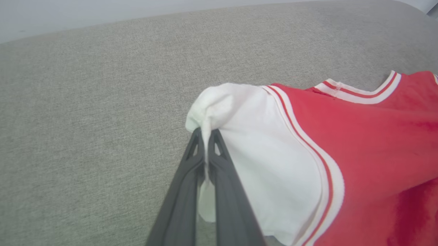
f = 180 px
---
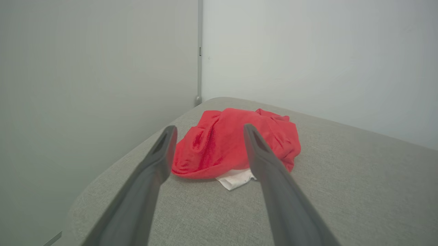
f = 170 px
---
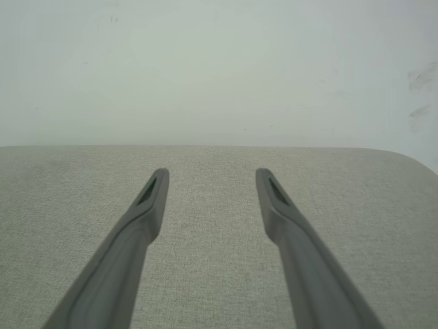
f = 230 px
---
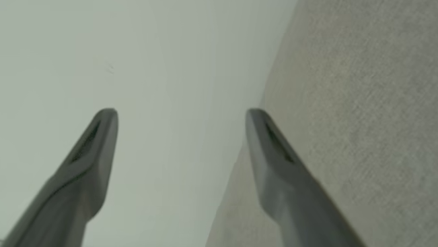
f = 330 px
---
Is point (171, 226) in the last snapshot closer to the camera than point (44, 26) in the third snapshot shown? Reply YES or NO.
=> NO
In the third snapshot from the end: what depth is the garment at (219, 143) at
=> About 10.8 inches
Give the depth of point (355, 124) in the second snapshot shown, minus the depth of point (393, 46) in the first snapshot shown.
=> 11.5 inches
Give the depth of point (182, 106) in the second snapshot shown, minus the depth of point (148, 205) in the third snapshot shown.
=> 26.2 inches
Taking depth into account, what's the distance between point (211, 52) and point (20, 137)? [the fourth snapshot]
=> About 19.1 inches
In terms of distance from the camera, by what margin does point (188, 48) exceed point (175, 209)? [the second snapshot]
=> About 17.8 inches
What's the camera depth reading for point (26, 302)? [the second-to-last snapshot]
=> About 8.0 inches
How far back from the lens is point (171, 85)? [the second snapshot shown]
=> About 25.5 inches
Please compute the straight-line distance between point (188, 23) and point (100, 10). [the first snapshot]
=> About 10.5 inches
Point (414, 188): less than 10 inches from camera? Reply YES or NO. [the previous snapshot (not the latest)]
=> NO
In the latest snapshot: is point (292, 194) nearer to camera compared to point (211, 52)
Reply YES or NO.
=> YES
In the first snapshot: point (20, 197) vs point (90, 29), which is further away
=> Point (90, 29)
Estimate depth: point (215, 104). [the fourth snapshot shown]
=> About 27.1 inches
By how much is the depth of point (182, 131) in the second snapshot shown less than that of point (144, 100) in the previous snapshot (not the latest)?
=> 8.3 inches
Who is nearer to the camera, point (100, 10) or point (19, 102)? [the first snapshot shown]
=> Point (19, 102)
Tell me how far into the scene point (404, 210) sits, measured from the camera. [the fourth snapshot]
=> About 7.7 inches
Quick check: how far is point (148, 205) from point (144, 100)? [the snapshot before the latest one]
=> About 22.2 inches
